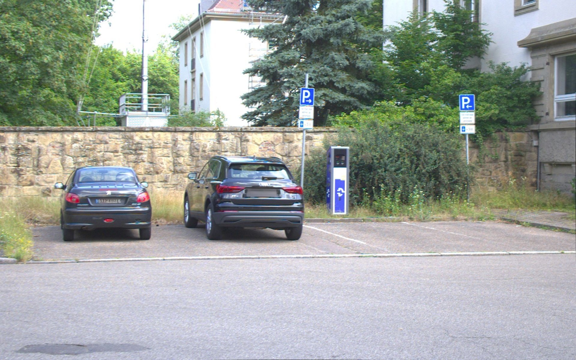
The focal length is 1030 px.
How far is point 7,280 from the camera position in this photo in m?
12.7

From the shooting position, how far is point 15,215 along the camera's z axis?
19.6m

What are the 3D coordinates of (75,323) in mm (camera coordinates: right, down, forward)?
(-1814, 1261, 8872)

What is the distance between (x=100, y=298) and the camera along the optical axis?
35.1 ft

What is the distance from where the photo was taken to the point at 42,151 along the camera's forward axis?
25.9m

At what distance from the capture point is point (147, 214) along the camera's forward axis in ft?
62.3

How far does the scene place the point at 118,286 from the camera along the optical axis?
1193cm

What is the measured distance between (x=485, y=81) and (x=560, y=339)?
2206 centimetres

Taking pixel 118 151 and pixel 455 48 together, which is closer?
pixel 118 151

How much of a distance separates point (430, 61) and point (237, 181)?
1098 centimetres

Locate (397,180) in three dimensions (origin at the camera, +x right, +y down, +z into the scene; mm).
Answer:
(2743, 110, 25192)

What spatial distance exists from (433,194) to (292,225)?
7.15 meters

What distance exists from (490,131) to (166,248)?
44.9ft

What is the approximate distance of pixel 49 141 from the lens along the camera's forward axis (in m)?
26.0

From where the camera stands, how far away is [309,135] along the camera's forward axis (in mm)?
27652

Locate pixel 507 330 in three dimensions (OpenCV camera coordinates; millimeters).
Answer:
(1889, 1303, 8755)

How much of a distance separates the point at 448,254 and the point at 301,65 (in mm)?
12950

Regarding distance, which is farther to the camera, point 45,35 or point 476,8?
point 45,35

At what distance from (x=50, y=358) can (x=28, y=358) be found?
15 cm

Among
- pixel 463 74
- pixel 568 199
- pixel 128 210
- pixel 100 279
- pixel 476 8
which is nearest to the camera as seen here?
pixel 100 279

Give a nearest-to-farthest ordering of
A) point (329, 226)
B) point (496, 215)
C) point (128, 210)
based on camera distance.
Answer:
point (128, 210), point (329, 226), point (496, 215)

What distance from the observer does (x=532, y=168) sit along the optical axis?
29.2m

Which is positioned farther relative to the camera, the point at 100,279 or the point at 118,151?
the point at 118,151
